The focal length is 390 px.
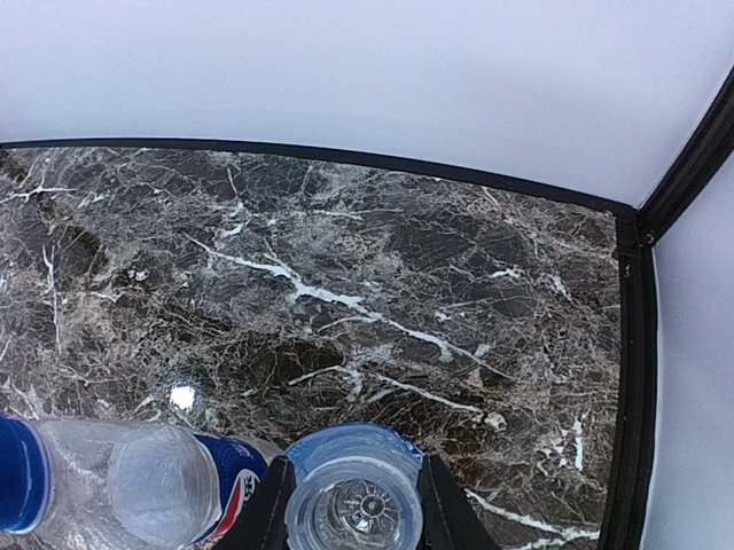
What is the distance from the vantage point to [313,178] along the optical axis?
15.22 inches

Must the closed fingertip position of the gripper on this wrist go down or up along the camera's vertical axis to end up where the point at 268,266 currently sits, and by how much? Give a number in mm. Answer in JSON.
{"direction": "up", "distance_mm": 60}

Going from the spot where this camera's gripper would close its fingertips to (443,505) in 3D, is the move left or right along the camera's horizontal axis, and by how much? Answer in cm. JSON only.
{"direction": "right", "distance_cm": 1.6}

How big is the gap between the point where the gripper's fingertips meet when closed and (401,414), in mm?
192

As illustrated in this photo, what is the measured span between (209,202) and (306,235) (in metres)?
0.120

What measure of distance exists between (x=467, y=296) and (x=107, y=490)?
284 millimetres

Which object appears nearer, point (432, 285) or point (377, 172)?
point (432, 285)

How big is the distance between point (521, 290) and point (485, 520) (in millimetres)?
186

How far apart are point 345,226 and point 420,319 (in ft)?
0.362

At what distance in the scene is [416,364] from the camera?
0.292 metres

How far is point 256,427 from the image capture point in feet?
0.917

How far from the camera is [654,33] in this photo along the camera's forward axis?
19.7cm

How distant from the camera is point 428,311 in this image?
0.311 metres

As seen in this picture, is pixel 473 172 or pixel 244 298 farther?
pixel 473 172

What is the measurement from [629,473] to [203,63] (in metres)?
0.554

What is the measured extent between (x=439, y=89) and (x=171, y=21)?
272 mm

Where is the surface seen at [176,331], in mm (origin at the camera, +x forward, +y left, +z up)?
(322, 160, -49)

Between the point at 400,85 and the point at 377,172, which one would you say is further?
the point at 377,172

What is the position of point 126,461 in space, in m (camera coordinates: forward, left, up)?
(0.096, 0.070, -0.056)

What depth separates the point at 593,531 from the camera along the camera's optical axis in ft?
0.702

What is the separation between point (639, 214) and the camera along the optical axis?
1.161 ft

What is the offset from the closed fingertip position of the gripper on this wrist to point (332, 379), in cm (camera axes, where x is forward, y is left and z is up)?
(19.9, 1.9, -2.7)

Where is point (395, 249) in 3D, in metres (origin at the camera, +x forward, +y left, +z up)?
(0.340, -0.034, 0.023)

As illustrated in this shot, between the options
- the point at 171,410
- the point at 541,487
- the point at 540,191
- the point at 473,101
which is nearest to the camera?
the point at 541,487

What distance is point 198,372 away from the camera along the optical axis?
30.3 centimetres

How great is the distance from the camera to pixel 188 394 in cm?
29.5

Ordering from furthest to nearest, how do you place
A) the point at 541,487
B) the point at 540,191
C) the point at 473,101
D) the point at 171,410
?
the point at 540,191, the point at 473,101, the point at 171,410, the point at 541,487
